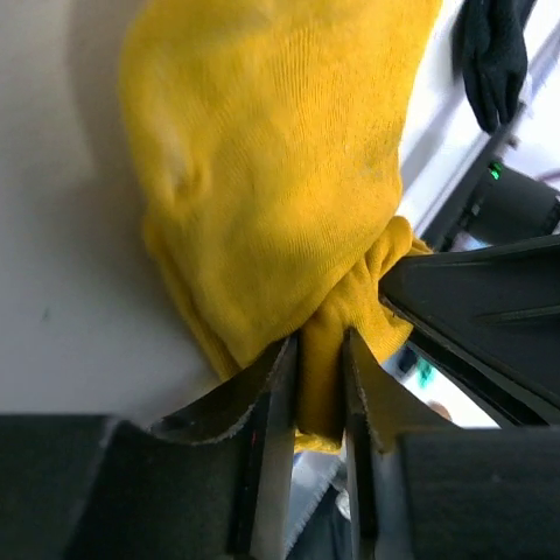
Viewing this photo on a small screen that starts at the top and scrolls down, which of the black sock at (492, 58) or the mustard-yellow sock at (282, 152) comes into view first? the black sock
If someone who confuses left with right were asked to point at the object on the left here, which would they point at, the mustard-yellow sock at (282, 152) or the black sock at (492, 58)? the black sock
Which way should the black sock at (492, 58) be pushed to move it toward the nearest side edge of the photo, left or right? right
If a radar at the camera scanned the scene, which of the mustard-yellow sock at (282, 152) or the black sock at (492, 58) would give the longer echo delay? the black sock
